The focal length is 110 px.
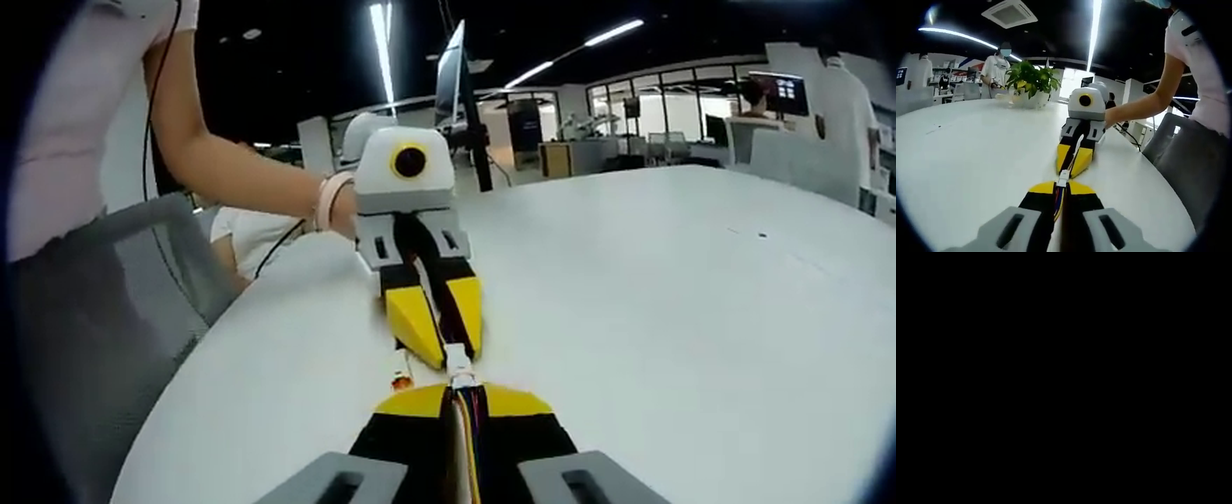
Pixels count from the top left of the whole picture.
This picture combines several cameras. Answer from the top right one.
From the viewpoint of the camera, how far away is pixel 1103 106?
0.679 feet

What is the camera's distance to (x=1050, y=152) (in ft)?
0.674

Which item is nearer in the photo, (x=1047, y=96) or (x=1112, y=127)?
(x=1112, y=127)

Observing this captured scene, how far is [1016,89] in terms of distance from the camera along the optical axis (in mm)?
627

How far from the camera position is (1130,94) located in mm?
4507

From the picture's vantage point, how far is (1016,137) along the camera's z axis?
0.233m

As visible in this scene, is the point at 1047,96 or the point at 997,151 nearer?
the point at 997,151

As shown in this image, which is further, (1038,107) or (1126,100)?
(1126,100)

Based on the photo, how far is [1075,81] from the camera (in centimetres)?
541.5

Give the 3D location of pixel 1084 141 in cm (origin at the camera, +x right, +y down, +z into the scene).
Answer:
(3.6, 1.7, 18.0)

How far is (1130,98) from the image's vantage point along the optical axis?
4550 mm

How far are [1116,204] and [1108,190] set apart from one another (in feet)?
0.089

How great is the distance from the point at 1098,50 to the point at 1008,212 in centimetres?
443.8

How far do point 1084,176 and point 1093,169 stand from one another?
0.094 feet

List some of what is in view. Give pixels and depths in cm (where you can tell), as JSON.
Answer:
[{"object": "gray chair", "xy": [1169, 137]}, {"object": "green potted plant", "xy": [1031, 80], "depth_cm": 58.9}, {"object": "large round white table", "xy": [969, 152], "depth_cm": 13.3}, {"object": "square air vent", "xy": [1009, 12]}]

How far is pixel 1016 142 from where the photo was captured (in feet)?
0.695

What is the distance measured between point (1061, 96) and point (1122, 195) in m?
5.861

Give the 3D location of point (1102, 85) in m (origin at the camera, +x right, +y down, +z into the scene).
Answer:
(0.086, -0.098, 0.215)
